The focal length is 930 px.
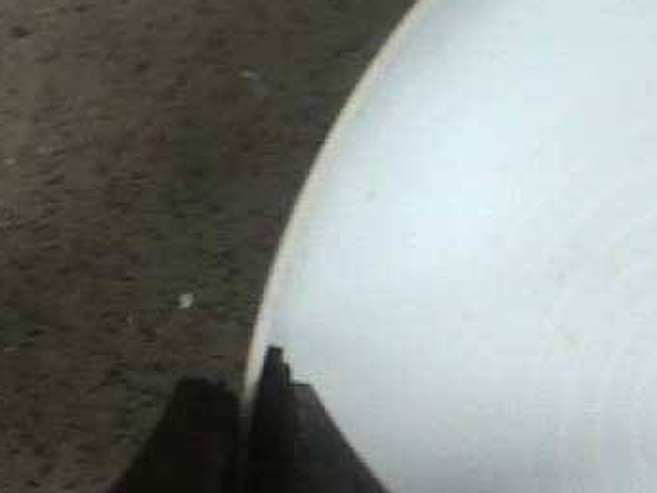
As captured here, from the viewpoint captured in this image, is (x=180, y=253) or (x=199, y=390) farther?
(x=180, y=253)

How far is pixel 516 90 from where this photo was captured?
0.535 ft

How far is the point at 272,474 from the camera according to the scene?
0.102 m

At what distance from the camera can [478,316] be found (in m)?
0.163

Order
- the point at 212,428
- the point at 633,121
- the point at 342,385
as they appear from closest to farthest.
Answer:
the point at 212,428 → the point at 342,385 → the point at 633,121

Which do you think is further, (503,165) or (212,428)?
(503,165)

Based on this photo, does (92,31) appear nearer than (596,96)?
No

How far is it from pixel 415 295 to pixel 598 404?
42 millimetres

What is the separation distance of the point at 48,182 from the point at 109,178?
15 mm

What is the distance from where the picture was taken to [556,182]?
0.168 m

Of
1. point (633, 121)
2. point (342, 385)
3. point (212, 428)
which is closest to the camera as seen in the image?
point (212, 428)

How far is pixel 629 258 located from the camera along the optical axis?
0.570 ft

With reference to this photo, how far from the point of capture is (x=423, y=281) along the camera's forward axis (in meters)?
0.158

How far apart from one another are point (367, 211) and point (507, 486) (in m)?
0.055

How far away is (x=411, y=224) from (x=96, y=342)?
99 millimetres

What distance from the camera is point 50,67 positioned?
227 mm

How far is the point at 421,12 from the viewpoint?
15.4 cm

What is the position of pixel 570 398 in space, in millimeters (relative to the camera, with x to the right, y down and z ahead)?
(42, 27, 171)

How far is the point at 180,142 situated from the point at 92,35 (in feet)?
0.114

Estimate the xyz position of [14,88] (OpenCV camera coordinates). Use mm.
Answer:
(-76, -38, 223)

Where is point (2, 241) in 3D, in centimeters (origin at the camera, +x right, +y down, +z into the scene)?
(-7.7, -0.1, 21.7)

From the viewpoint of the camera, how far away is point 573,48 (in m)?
0.166

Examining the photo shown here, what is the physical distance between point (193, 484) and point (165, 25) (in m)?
0.171
